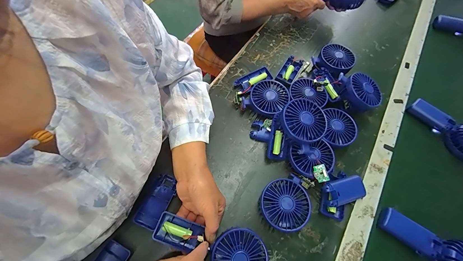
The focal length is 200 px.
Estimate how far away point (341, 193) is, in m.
0.385
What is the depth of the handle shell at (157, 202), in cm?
38.3
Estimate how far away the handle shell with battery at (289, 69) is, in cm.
53.9
